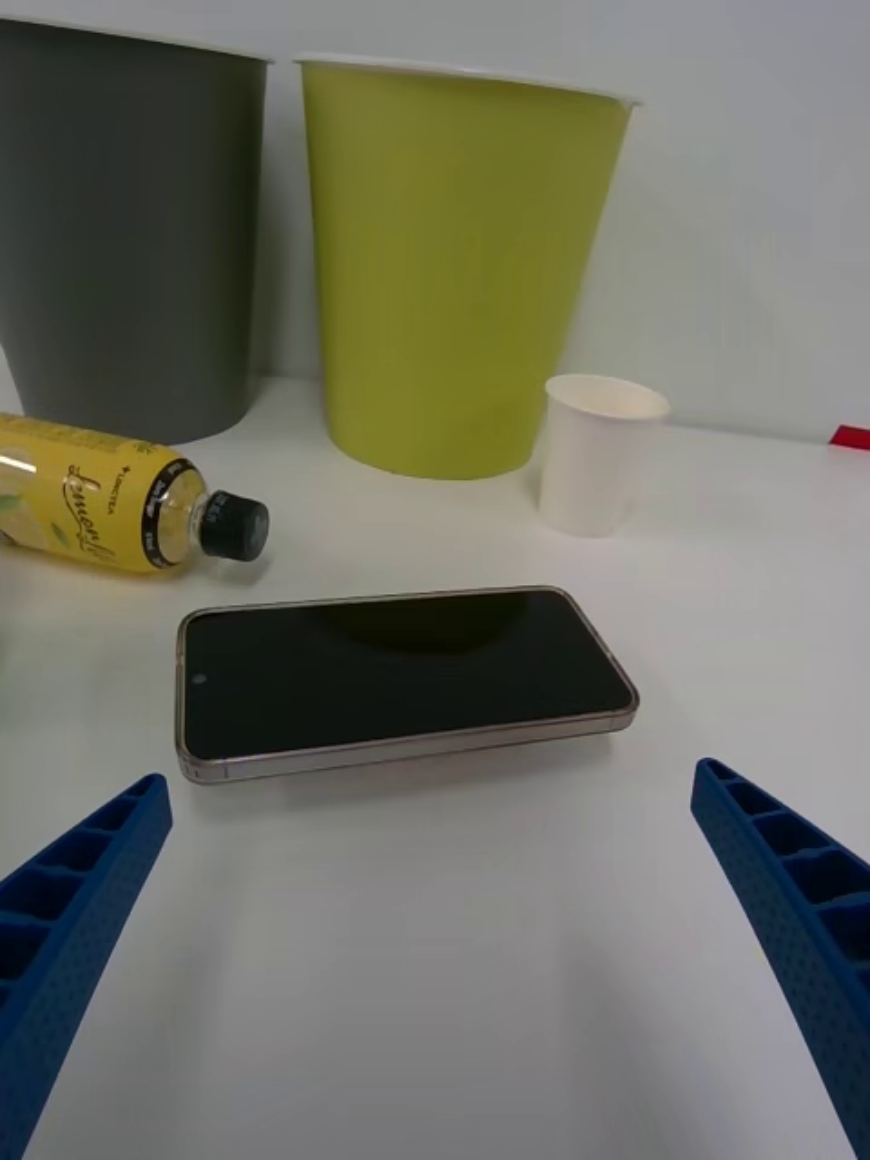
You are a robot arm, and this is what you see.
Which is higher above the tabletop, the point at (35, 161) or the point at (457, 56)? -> The point at (457, 56).
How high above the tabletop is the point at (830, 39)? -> 27.6 centimeters.
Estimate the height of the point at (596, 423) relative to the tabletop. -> 7.6 centimeters.
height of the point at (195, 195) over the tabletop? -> 15.5 centimeters.
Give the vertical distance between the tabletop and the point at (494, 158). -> 19.2 centimeters.
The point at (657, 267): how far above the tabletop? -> 12.5 centimeters.
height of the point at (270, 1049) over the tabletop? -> 0.0 centimeters.
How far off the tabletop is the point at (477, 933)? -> 0.0 centimeters.
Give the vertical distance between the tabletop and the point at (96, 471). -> 5.7 centimeters.
